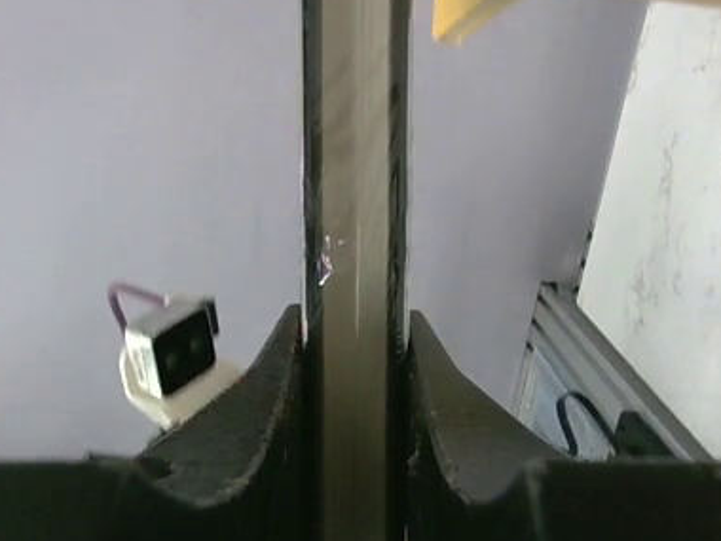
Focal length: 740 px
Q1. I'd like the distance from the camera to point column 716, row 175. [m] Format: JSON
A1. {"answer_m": 0.529}

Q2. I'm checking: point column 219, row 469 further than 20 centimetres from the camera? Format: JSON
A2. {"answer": false}

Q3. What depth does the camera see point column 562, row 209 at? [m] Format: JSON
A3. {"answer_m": 0.781}

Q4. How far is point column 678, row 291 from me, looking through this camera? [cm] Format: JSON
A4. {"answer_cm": 57.0}

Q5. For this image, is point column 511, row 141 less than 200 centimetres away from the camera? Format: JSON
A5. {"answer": true}

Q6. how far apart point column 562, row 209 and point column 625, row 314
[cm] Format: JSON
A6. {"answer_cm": 16.9}

